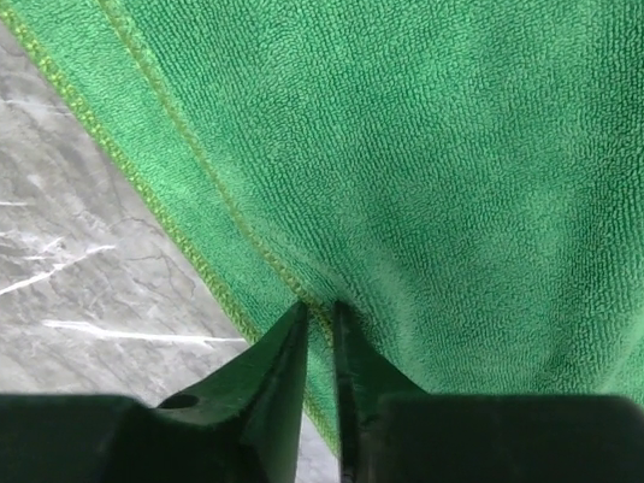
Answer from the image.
What's the depth to pixel (397, 341) in mm? A rough figure will do. Say it as you would aloud. one hundred forty-nine millimetres
What's the depth to pixel (289, 313) in mm? A rough figure will do. Say it as you would aloud. one hundred thirty-four millimetres
What's the depth to pixel (1, 294) in mm? A rough figure will do. Say it as you would aloud. one hundred sixty-two millimetres
What's the depth to pixel (241, 348) in mm? A rough figure will do. Say it as you would aloud. one hundred sixty-six millimetres
What's the depth to pixel (563, 299) in mm? A rough figure will do. Say it as you would aloud. one hundred thirty-four millimetres
What's the depth to pixel (46, 201) in mm? A rough figure will do. Say it as you would aloud. one hundred thirty-nine millimetres
Give the depth of pixel (259, 445) relative to the camera. [mm] A rough figure will do. Say it as you would aloud. seventy millimetres
In the actual world, pixel (1, 294) is how far from pixel (46, 201) in mm? A rough figure will do. Say it as you would aloud. forty-seven millimetres
